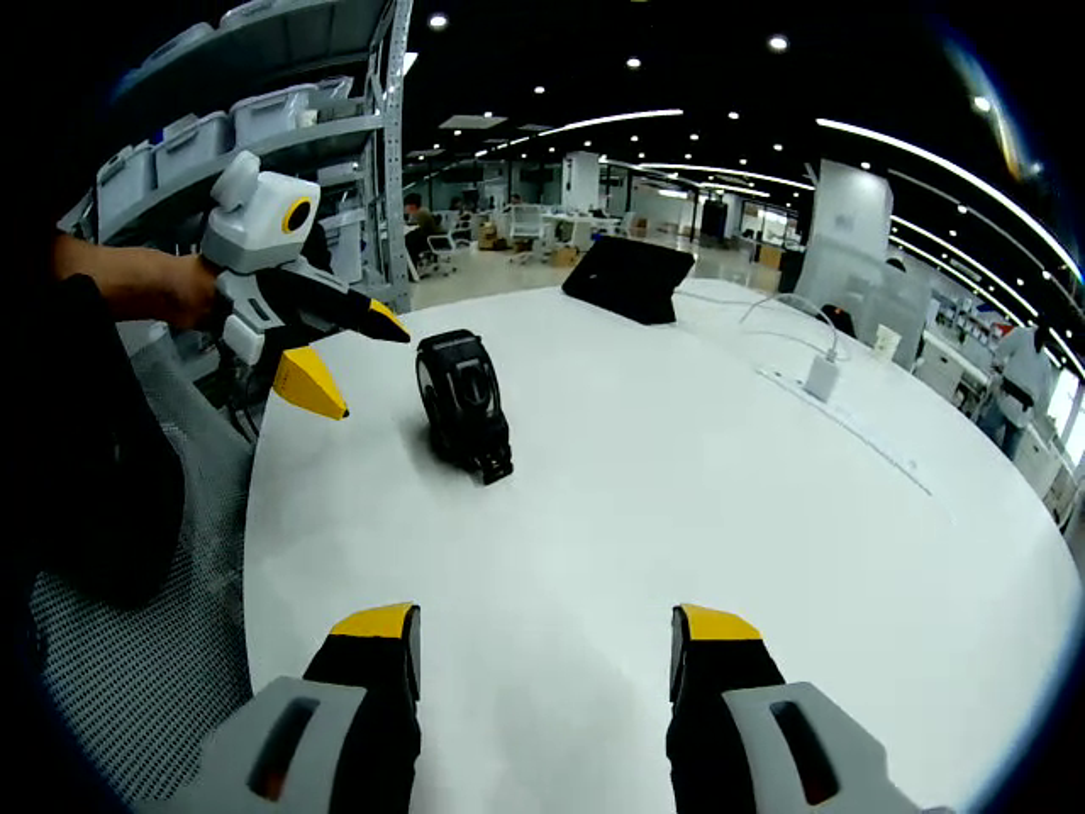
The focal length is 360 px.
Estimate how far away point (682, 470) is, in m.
0.262
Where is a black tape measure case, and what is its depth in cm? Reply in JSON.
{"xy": [458, 380], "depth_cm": 22.6}
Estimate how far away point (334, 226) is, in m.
0.781
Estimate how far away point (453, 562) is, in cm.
19.3
